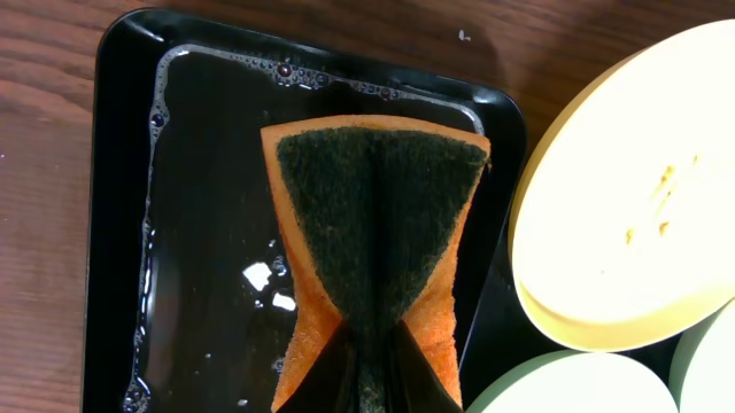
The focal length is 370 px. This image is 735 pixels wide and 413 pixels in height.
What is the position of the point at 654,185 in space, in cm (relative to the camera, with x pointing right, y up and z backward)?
(16.5, 1.3, -21.4)

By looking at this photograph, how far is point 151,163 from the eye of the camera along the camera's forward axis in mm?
195

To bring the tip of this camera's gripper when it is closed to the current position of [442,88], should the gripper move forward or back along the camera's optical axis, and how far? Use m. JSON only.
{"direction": "forward", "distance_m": 0.093}

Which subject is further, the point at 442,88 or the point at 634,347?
the point at 634,347

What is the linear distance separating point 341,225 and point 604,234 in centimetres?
19.2

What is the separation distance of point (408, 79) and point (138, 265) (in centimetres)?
17.9

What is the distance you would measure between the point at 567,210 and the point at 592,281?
0.059 meters

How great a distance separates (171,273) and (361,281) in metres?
0.163

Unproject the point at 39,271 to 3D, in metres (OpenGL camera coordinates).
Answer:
(-0.184, -0.036, -0.205)

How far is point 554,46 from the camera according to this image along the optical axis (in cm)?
20.4

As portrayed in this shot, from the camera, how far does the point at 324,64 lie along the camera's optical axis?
0.187 meters

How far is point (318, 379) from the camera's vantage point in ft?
0.207

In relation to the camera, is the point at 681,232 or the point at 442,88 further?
the point at 681,232

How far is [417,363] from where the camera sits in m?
0.069

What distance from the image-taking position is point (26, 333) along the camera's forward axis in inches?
8.39

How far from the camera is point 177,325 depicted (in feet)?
0.722

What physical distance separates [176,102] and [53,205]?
3.48 inches

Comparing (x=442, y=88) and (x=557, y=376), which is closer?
(x=442, y=88)

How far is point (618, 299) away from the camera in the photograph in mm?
238

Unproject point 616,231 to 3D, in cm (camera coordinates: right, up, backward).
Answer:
(14.6, -1.4, -22.1)

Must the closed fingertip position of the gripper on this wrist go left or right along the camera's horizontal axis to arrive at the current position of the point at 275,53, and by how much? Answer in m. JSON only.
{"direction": "left", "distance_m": 0.046}

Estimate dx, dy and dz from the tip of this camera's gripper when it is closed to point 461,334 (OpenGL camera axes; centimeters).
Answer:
(5.6, -4.3, -13.0)

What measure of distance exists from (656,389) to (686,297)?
6.8cm

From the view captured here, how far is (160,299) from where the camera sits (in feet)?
0.705

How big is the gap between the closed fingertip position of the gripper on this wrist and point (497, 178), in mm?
136
